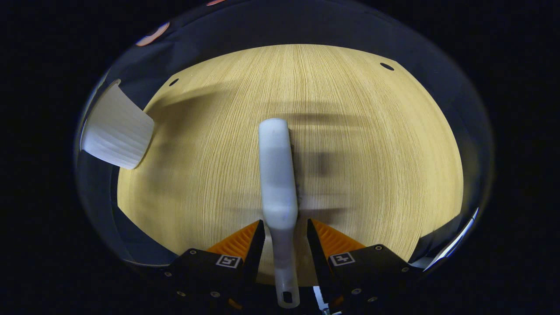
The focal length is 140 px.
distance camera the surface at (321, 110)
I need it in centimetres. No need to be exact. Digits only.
20

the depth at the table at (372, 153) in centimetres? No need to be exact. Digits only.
17

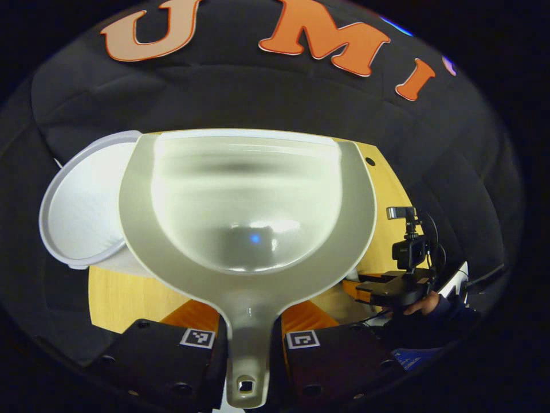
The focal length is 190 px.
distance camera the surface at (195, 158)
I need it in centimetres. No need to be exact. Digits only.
14

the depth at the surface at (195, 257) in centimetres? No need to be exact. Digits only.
13

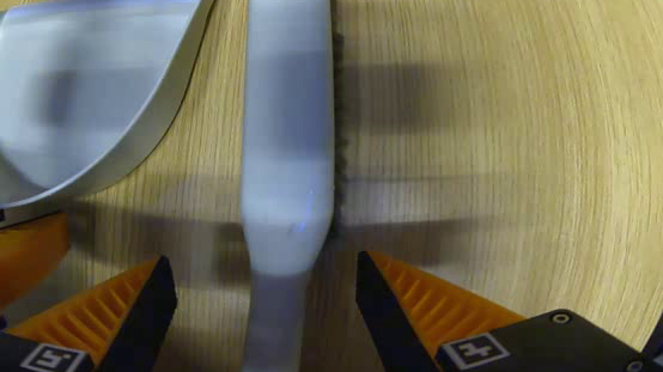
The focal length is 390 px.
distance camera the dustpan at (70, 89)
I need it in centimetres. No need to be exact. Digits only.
18

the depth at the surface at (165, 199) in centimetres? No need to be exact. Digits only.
18

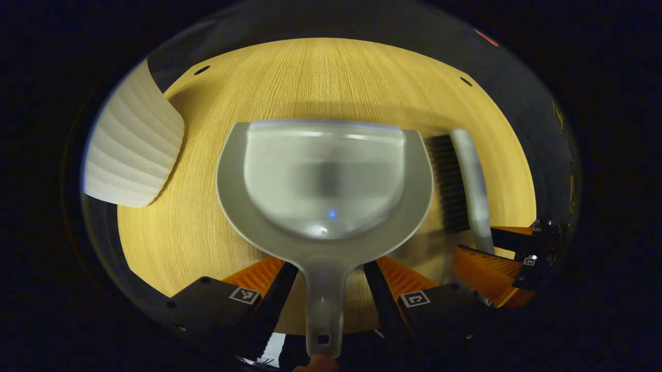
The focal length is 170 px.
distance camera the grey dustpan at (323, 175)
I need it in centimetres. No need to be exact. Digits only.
14

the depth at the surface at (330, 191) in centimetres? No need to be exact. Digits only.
14

